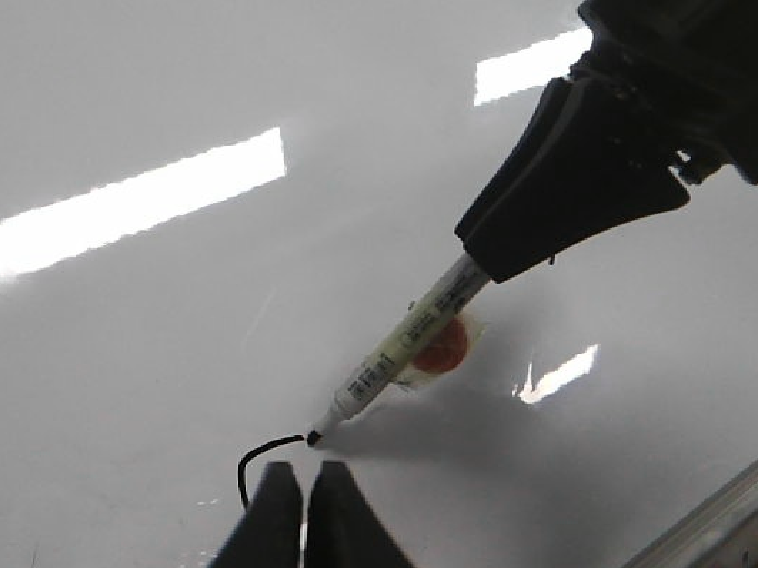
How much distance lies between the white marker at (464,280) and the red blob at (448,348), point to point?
1.3 inches
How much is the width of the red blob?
0.6 inches
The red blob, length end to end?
0.9 inches
